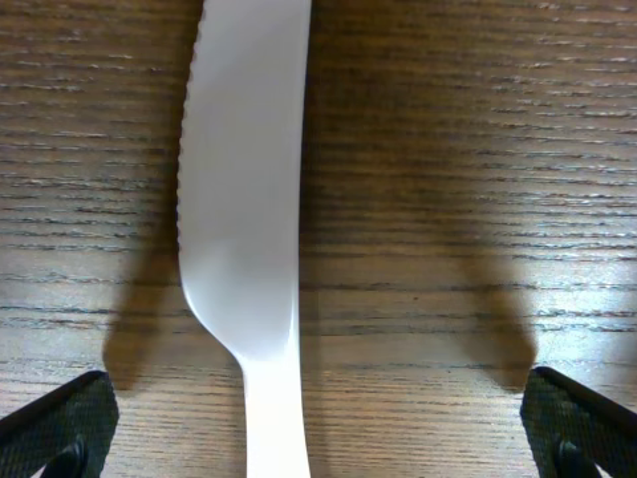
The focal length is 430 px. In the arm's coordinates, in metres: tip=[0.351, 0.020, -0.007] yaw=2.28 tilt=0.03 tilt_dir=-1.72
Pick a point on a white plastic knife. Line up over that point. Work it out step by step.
White plastic knife: pixel (243, 124)
Spot straight below the gripper: (319, 372)
Gap right in the picture ≈ -0.012 m
Gap up in the picture ≈ 0.058 m
Picture right, in the arm's axes = (cos(yaw), sin(yaw)) = (cos(2.28), sin(2.28)) = (-0.651, 0.759)
Picture up, in the arm's axes = (-sin(yaw), cos(yaw)) = (-0.759, -0.651)
Move = gap right × picture right + gap up × picture up = -0.012 × (-0.651, 0.759) + 0.058 × (-0.759, -0.651) = (-0.036, -0.047) m
Goal = tip + move = (0.351, 0.020) + (-0.036, -0.047) = (0.315, -0.027) m
Distance to move = √((-0.036)² + (-0.047)²) = 0.059 m
Lined up before the move (within 0.02 m)? 0.059 ≥ 0.02, so no
